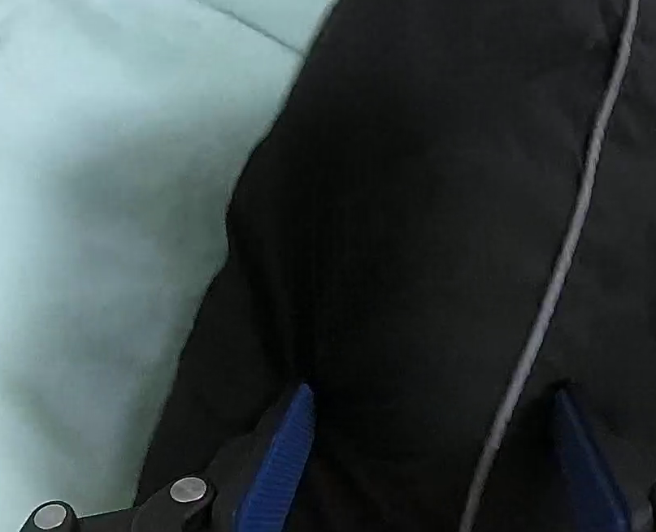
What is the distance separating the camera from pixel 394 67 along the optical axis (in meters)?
0.122

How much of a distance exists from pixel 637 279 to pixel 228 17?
14.5 centimetres

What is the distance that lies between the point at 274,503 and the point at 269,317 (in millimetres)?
47

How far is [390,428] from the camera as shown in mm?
112

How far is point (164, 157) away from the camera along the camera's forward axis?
5.17 inches

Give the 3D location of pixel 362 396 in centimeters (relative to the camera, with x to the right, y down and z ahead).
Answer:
(0.7, 3.0, 11.5)

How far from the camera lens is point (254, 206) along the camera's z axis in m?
0.129

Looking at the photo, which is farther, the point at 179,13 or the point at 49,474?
the point at 179,13

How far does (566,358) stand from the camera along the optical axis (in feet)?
0.376

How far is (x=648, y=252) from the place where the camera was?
4.82 inches

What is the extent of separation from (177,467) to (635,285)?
12.9cm

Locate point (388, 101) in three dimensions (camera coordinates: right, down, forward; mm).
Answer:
(14, -41, 121)

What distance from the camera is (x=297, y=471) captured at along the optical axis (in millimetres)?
105

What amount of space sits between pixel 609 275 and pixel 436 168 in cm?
5.5

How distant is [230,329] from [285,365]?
0.054 feet

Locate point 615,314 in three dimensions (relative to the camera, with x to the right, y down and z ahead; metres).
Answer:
(0.076, 0.014, 0.119)

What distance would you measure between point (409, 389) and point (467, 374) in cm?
1.4

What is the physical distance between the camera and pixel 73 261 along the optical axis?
0.397 feet

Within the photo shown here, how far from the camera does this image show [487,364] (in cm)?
11.0
